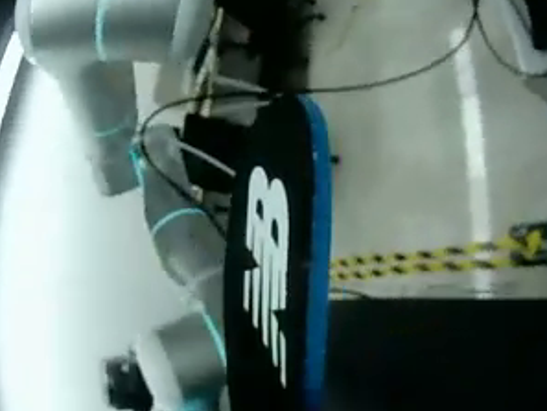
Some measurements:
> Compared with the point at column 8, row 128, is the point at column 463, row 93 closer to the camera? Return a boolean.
True
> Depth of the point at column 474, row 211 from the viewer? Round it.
1.4 m
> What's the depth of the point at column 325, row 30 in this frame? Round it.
2.8 m
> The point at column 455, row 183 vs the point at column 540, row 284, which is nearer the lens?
The point at column 540, row 284
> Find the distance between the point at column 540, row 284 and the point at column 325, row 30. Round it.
2.4 m
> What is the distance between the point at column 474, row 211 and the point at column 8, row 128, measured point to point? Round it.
3.4 m
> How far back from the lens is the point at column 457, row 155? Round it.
1.5 m
